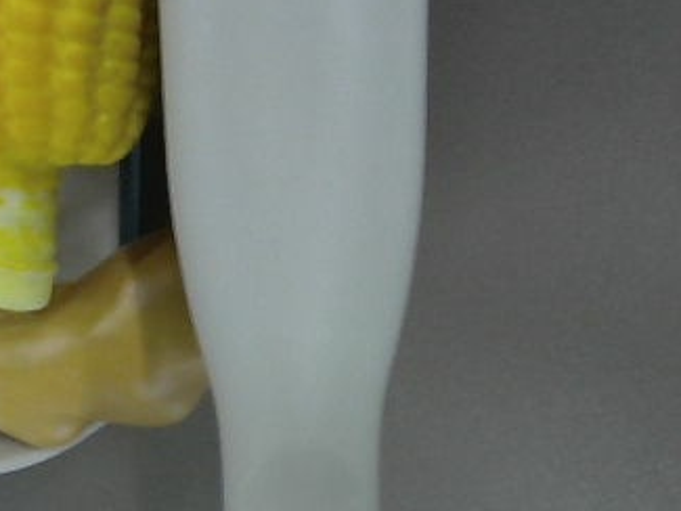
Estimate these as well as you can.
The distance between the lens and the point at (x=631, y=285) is 22.3 centimetres.
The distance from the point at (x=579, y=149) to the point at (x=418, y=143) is 9.1 centimetres.
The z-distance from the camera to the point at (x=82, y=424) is 20.3 centimetres.
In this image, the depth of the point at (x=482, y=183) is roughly 21.7 centimetres.
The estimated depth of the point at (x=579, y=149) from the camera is 21.4 centimetres.
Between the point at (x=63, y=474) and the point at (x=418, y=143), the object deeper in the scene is the point at (x=63, y=474).
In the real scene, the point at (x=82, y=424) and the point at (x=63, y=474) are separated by 4.5 centimetres, point to point.
